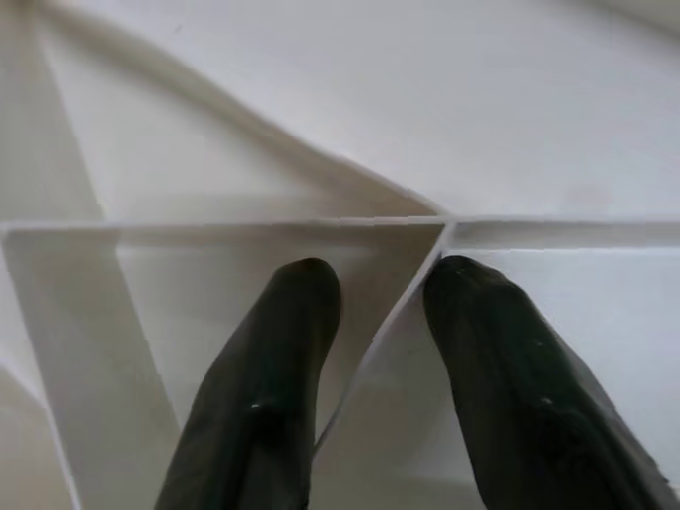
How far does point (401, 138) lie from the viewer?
0.10 m

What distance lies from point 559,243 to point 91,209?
0.12 metres

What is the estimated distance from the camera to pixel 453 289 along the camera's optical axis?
0.08m

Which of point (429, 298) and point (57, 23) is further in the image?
point (57, 23)

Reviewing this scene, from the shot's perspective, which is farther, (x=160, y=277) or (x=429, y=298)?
(x=160, y=277)

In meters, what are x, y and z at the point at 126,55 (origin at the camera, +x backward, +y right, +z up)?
(-0.114, -0.058, 0.053)

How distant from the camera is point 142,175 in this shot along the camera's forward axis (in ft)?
0.39

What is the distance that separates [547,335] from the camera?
6.5 centimetres

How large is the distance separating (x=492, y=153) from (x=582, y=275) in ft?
0.12

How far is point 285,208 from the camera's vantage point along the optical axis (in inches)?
4.30

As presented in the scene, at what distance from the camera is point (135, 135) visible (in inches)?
4.64

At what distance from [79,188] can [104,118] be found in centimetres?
2.1

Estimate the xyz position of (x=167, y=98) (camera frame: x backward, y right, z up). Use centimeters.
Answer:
(-11.5, -4.8, 4.1)

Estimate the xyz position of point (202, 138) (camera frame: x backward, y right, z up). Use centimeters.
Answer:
(-11.4, -3.8, 3.0)

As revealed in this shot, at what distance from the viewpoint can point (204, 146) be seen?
114 millimetres

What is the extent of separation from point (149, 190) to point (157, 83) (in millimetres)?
29

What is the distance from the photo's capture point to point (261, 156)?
0.363 feet

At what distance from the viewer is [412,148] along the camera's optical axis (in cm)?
10.5

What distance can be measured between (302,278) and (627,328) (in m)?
0.08

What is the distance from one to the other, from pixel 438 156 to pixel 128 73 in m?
0.09
